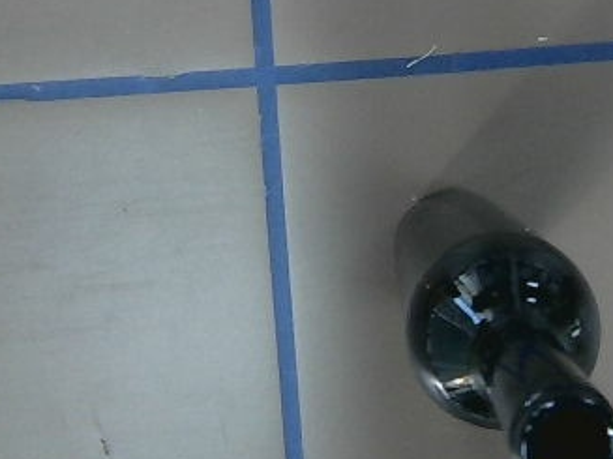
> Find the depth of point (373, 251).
466 mm.
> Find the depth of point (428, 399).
480 mm.
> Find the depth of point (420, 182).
457 mm.
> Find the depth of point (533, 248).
310 mm.
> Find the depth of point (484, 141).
452 mm.
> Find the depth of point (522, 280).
299 mm.
